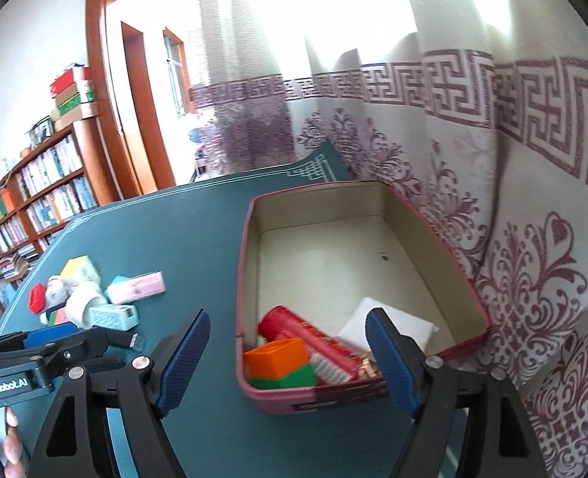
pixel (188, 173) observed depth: 282.1cm
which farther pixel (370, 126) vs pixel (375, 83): pixel (370, 126)
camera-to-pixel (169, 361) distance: 6.9cm
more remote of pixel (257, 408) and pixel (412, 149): pixel (412, 149)
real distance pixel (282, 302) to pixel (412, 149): 21.4cm
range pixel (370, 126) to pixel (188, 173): 298.5cm
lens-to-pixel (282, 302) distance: 24.2cm
